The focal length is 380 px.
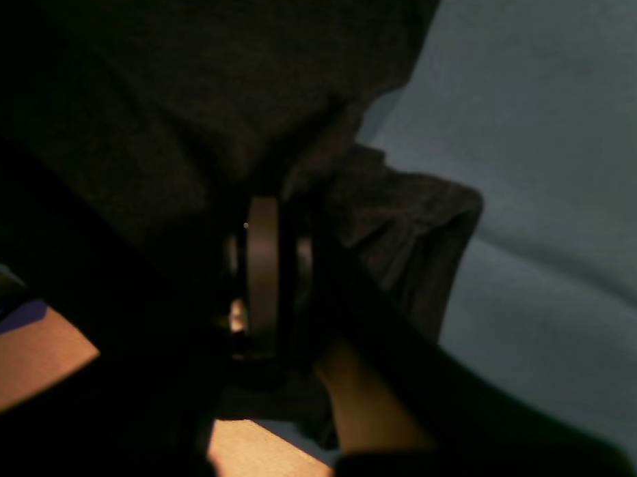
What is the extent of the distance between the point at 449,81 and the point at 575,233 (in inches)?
4.04

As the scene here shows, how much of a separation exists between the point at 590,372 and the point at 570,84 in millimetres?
152

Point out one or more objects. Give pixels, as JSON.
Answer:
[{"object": "fabric", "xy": [214, 98]}]

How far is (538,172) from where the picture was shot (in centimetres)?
20.8

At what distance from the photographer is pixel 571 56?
0.200m

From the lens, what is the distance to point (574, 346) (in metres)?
0.217

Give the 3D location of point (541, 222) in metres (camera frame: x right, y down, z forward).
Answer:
(0.116, -0.008, 0.210)

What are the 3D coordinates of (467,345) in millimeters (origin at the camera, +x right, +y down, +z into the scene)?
(83, 61, 221)

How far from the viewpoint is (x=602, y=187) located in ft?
0.676

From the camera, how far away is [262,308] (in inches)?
3.65

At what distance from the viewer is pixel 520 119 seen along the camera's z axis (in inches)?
8.07

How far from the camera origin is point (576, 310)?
0.703 feet

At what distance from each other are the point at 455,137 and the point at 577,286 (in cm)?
10.1

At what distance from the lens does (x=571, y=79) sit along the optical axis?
0.201 m

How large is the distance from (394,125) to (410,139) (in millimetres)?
11
